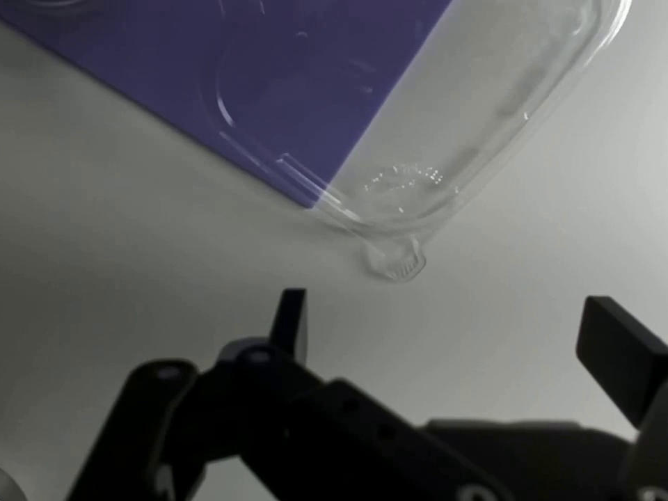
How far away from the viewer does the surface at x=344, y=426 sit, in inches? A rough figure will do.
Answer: 3 in
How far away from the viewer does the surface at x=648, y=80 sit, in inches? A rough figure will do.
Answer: 10 in
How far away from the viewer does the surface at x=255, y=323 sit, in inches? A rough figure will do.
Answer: 12 in
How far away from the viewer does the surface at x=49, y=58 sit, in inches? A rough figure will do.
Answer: 9 in
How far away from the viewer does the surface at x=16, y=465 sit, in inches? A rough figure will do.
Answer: 13 in
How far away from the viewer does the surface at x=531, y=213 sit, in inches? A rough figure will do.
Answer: 11 in
